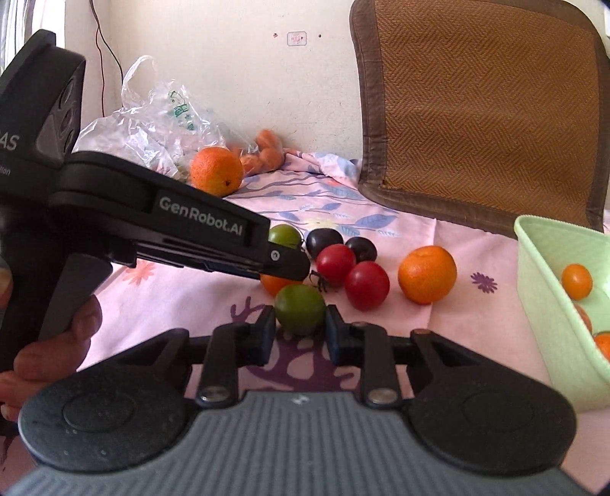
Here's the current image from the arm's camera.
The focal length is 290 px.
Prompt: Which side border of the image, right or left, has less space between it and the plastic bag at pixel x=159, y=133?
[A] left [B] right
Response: [A] left

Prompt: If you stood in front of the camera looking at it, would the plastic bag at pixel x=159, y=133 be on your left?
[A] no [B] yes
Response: [A] no

